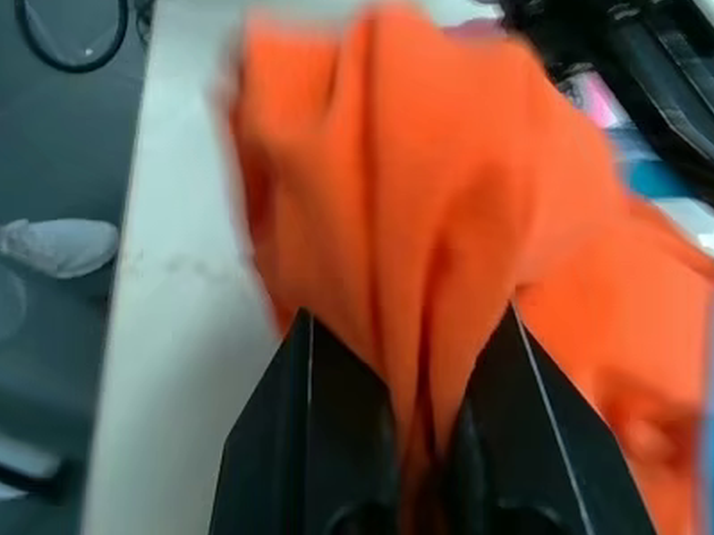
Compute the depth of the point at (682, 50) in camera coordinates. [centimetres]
16.6 cm
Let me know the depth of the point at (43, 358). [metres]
0.408 m
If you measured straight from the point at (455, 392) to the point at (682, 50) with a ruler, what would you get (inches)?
5.3 in
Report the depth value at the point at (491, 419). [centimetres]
6.5 cm
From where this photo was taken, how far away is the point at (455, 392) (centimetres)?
6.8 cm
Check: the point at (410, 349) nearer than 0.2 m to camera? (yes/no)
Yes
